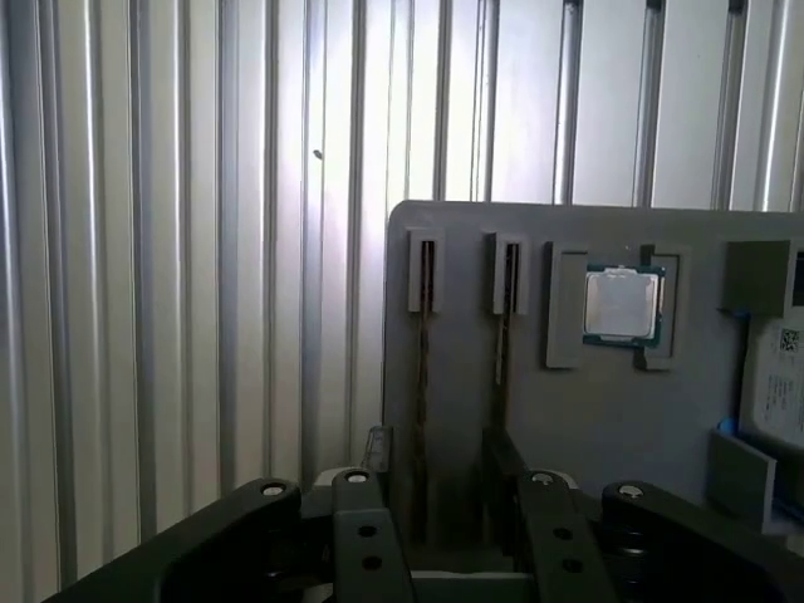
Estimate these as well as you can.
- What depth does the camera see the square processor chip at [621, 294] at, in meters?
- 0.226 meters.
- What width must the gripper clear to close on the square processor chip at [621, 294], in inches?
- 1.3 inches.
